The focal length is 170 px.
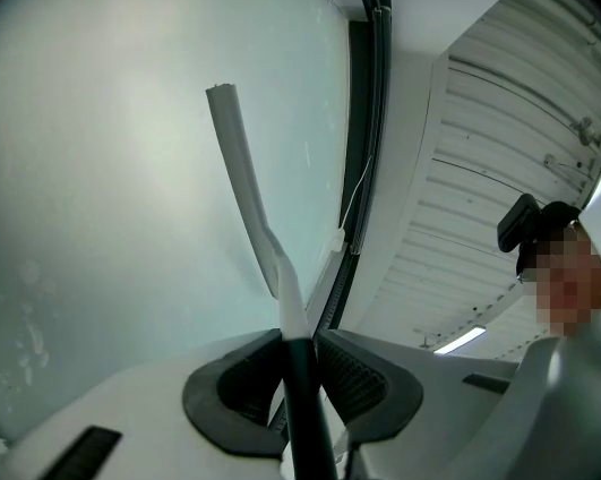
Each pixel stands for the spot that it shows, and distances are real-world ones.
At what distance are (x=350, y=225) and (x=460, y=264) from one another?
5.817 ft

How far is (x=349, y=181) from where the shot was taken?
1.868 feet

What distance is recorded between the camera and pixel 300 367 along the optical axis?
3.26 inches

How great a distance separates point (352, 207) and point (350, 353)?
61.6 centimetres

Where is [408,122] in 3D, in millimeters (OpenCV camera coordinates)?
(707, -785, 903)

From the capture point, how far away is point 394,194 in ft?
4.126

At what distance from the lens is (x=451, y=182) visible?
1129mm

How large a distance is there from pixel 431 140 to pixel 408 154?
0.689 ft

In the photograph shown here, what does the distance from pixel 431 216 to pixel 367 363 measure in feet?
5.901

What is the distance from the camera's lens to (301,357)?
0.086 meters

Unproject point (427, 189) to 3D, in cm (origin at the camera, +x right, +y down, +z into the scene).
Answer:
(109.6, -44.8, 126.1)

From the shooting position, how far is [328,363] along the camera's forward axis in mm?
80

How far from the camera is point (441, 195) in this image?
4.014 feet

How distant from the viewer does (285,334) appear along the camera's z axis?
0.094 meters

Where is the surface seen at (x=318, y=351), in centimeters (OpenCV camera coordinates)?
(1.1, 6.6, 8.9)

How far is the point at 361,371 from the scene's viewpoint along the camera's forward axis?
0.060m
